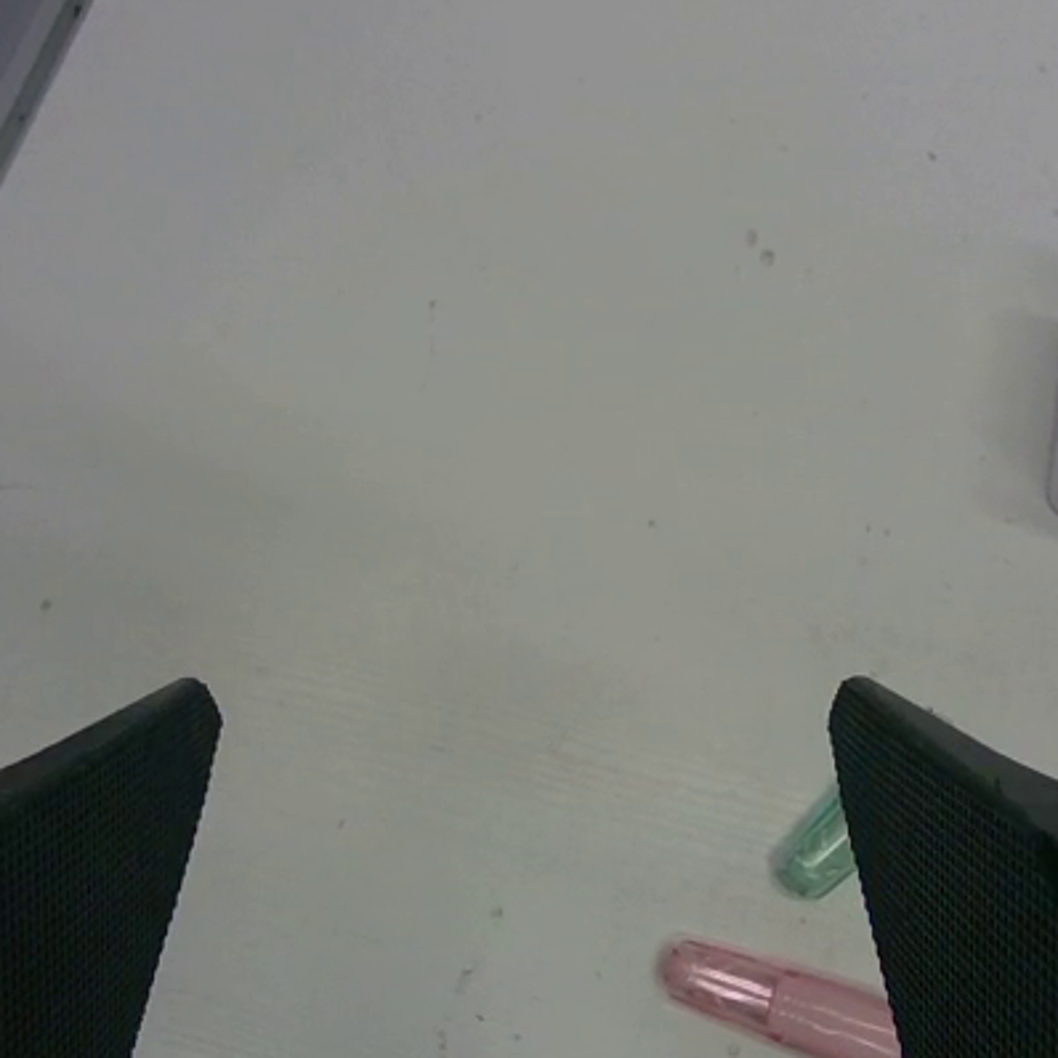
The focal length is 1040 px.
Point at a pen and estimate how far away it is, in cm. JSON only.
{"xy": [820, 1014], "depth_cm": 34.5}
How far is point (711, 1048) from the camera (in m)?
0.35
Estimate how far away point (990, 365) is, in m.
0.44
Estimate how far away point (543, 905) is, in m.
0.36
